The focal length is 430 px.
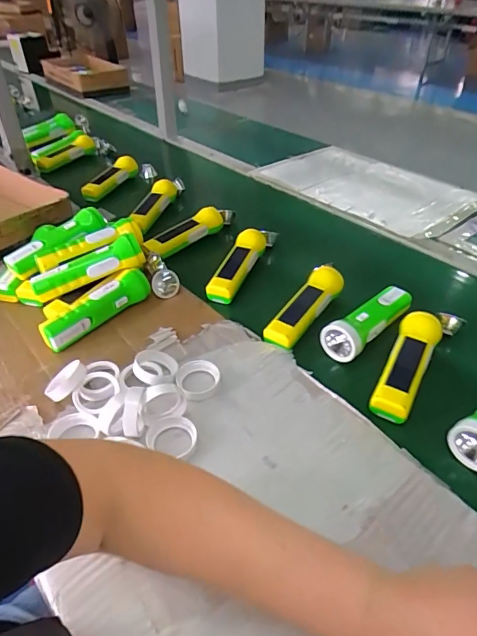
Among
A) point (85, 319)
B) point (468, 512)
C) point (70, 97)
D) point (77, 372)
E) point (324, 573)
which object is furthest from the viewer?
point (70, 97)

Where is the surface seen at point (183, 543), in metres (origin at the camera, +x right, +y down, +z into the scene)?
(-0.037, 0.154, 0.290)

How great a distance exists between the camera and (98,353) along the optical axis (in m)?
0.555

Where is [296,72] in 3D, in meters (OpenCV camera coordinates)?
(0.298, -1.266, 2.191)

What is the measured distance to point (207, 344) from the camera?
56.5 cm

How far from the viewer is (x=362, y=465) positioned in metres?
0.430

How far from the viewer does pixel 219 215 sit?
2.433ft

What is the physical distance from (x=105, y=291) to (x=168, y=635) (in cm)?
39.5

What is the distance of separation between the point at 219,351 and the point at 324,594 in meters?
0.320

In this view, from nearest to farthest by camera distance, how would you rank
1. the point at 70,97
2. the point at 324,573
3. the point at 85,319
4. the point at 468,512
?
the point at 324,573 → the point at 468,512 → the point at 85,319 → the point at 70,97

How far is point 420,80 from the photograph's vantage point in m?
2.151

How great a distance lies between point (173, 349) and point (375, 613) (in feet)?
1.200

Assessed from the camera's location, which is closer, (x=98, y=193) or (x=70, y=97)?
(x=98, y=193)

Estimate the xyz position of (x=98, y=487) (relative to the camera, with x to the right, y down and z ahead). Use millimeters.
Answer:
(-95, 115, 289)

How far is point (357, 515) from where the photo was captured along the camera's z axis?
393 mm

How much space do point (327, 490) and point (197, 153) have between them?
760mm

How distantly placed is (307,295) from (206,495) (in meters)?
0.373

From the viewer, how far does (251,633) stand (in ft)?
1.082

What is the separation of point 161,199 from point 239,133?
39.4cm

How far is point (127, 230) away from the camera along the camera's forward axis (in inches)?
24.24

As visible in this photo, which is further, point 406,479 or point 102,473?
point 406,479

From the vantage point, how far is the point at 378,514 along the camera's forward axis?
39.4cm

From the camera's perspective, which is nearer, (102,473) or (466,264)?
(102,473)
